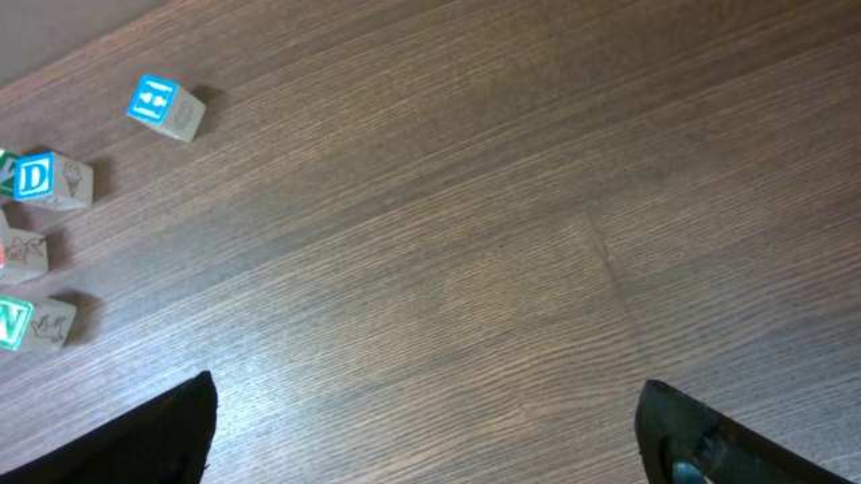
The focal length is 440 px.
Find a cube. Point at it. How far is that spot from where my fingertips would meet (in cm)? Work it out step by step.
Where the fingertips would meet: pixel (425, 400), depth ≈ 9.5 cm
Cube: pixel (166, 108), depth ≈ 28.5 cm
Ahead = object depth − fingertip depth = 28.5 − 9.5 = 19.0 cm
Right of the fingertips ≈ -17.1 cm
Down from the fingertips ≈ -12.2 cm
Distance = √(ahead² + right² + down²) = √(19.0² + (-17.1)² + (-12.2)²) = 28.3 cm
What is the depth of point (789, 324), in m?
0.23
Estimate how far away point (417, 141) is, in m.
0.29
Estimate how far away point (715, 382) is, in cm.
23.3
